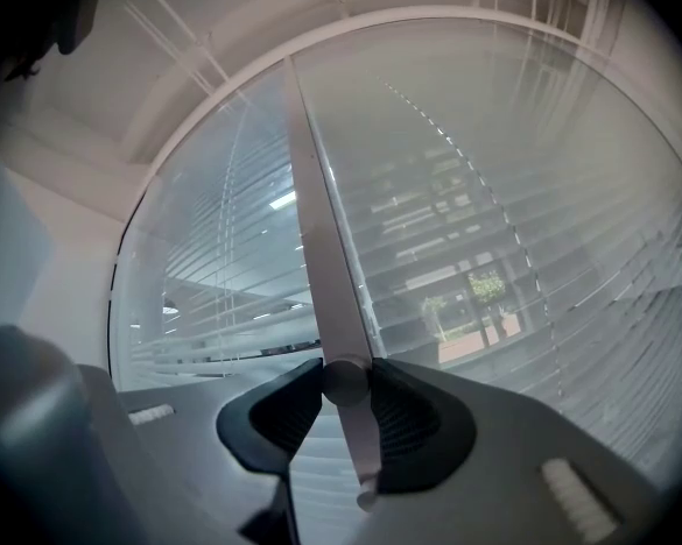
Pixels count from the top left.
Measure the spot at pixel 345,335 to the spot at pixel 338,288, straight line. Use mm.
32
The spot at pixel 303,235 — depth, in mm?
130
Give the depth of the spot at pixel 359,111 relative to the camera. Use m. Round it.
0.19
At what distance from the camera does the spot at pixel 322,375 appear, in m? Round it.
0.10
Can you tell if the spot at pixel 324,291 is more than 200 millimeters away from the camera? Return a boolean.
false
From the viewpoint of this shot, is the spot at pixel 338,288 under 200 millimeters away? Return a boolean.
true
